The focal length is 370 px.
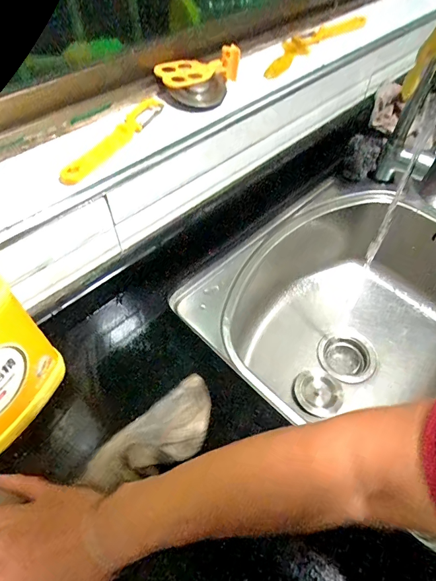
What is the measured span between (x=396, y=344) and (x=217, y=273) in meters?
0.398

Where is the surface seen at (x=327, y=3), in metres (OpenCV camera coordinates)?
(0.213, -0.559, 0.722)

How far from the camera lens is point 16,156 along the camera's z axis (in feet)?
1.391

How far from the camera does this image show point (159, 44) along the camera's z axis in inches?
24.61

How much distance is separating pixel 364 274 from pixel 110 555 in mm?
682

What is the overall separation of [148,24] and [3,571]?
750 millimetres

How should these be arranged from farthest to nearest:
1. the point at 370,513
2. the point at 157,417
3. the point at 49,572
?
the point at 157,417 → the point at 49,572 → the point at 370,513

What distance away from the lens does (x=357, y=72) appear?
53.3cm

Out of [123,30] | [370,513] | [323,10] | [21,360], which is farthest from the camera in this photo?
[323,10]

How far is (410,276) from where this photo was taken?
0.772 meters

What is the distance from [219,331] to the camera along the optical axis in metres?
0.521

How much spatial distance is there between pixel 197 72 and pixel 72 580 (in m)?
0.573

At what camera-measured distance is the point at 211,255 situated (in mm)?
568

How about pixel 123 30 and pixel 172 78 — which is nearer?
pixel 172 78

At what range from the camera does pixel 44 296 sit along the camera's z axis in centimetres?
44.7

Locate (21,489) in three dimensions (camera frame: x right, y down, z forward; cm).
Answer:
(-18.8, 19.1, 35.6)

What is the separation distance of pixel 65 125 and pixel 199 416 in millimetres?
384

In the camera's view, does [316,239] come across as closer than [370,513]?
No

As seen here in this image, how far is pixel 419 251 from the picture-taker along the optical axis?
0.718m

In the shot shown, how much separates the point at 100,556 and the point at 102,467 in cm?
9.2

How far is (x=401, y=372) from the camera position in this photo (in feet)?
2.228

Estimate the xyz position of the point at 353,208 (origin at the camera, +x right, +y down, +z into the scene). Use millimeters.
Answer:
(254, -153, 696)

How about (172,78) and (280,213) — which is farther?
(280,213)
